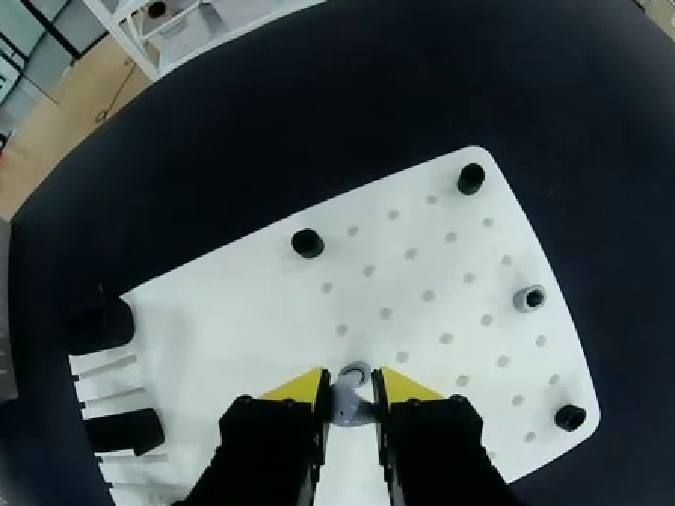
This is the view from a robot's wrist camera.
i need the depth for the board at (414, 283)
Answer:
approx. 5.3 inches
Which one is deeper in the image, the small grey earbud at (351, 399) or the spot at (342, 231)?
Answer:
the spot at (342, 231)
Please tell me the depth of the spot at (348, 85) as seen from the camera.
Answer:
approx. 6.9 inches
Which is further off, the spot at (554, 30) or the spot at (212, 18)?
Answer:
the spot at (212, 18)
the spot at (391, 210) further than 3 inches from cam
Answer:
yes
